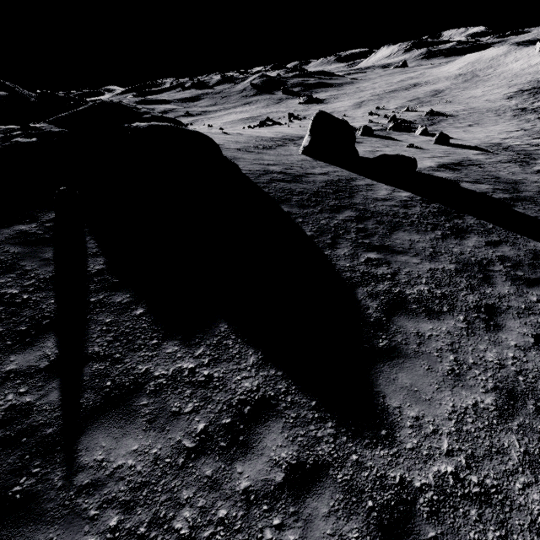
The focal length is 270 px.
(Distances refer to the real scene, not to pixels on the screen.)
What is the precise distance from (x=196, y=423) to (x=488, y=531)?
12.9 ft

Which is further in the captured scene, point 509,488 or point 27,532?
point 509,488

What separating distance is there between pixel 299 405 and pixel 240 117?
8722cm

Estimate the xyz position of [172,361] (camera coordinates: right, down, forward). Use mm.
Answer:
(-1736, 1630, 4809)

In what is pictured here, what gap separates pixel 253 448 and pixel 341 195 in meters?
10.1

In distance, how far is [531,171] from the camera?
17000 mm

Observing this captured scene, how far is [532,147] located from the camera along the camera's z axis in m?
25.9

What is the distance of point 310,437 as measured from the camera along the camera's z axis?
4027 mm

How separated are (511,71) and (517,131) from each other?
64.1m

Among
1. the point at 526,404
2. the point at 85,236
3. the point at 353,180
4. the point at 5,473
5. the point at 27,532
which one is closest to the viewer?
the point at 27,532

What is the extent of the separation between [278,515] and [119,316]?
4.32 meters

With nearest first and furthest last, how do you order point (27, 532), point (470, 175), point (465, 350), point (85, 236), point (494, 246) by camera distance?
point (27, 532)
point (465, 350)
point (85, 236)
point (494, 246)
point (470, 175)

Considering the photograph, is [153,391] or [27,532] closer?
[27,532]

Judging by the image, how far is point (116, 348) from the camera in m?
4.90

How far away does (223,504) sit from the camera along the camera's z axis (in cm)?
336

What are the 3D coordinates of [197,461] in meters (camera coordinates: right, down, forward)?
(-1.00, 2.61, 3.69)

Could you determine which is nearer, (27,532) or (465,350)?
(27,532)

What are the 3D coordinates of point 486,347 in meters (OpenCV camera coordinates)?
(4.39, 1.56, 5.47)

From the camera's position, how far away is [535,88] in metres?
54.5

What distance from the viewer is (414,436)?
4102 millimetres

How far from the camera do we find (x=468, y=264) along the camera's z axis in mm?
7785

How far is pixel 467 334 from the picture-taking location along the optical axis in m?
5.72

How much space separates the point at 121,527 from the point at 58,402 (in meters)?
2.04
